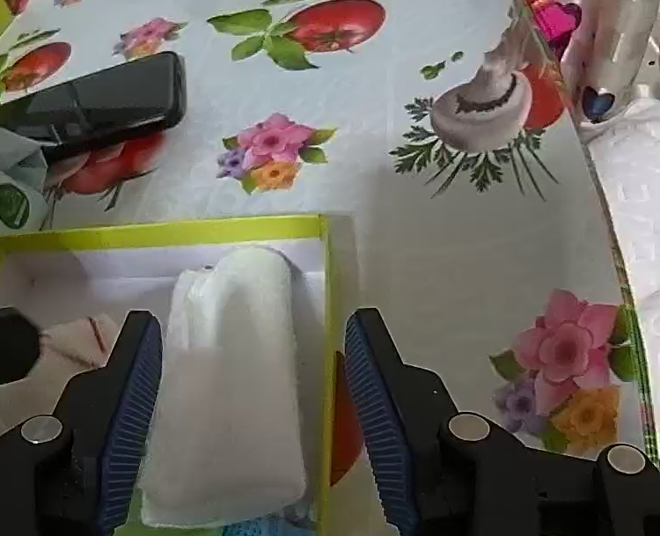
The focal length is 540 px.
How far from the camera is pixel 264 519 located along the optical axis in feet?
0.46

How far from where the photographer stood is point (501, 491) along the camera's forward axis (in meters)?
0.07

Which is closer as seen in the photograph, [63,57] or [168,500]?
[168,500]

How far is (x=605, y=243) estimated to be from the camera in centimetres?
16.7

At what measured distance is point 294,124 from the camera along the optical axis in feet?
0.90

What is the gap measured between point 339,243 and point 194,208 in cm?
7.4

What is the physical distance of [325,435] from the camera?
14.8cm

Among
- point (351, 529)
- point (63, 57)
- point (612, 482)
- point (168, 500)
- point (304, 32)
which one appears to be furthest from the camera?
point (63, 57)

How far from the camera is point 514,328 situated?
0.603ft

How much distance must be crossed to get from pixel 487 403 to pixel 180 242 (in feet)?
0.42

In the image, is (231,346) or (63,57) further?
(63,57)

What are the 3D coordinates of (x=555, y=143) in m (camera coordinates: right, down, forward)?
(0.090, -0.046, 0.197)

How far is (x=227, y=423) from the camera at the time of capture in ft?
0.48

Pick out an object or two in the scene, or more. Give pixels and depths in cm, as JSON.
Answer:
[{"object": "white folded towel", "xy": [234, 397], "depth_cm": 15.1}]

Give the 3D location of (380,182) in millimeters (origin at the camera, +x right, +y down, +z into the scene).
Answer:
(23, -38, 242)

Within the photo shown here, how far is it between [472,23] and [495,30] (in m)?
0.03

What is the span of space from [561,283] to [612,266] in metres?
0.02

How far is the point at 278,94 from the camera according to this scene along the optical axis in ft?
0.96
